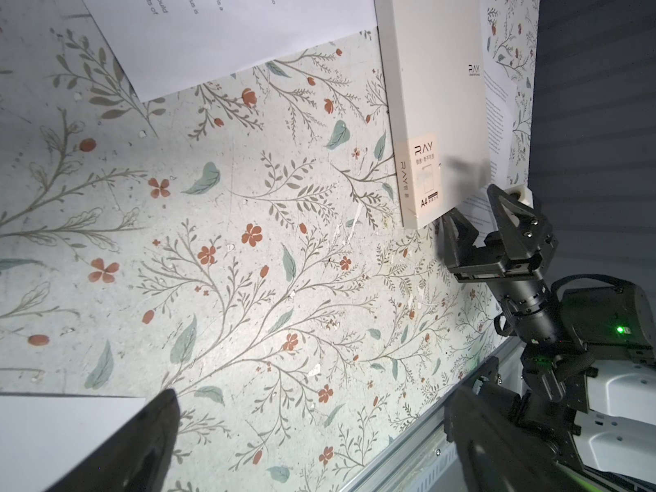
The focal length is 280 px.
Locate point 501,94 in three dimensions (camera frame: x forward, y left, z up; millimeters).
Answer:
(486, -293, 242)

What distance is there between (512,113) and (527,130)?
9.8 centimetres

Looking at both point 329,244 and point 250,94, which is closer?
point 250,94

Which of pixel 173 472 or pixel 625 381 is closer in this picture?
pixel 173 472

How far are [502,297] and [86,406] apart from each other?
0.408m

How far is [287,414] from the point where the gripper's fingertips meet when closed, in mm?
179

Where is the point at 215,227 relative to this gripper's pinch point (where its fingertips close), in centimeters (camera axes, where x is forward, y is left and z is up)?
(9.6, 7.3, 6.3)

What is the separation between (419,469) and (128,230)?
475mm

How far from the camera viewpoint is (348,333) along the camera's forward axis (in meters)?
0.289

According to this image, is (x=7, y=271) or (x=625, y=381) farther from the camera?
(x=625, y=381)

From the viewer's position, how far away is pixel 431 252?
1.256 ft

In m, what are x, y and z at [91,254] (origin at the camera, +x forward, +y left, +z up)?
(0.146, 0.131, -0.005)

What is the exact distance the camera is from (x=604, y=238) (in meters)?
0.596

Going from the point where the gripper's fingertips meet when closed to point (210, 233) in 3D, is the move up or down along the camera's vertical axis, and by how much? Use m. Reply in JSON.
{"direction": "up", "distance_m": 0.059}

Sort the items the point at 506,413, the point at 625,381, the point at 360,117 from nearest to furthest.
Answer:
the point at 360,117 → the point at 625,381 → the point at 506,413

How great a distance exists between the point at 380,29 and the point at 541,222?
262 mm

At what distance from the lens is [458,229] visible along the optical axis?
1.256ft

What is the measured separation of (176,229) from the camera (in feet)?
0.570

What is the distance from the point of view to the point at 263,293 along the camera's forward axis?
0.218 meters

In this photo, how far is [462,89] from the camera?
36.8 cm

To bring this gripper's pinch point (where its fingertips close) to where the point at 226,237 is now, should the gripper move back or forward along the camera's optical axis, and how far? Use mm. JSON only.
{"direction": "forward", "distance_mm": 101}

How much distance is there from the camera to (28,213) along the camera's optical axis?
12.9 centimetres

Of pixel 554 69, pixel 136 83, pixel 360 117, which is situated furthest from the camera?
pixel 554 69

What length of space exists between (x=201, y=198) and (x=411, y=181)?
21.4cm

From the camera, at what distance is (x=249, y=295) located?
21.1 centimetres

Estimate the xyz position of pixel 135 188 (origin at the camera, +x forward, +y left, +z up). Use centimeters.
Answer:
(15.7, 11.4, 3.2)

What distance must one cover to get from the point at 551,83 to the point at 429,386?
2.171 ft
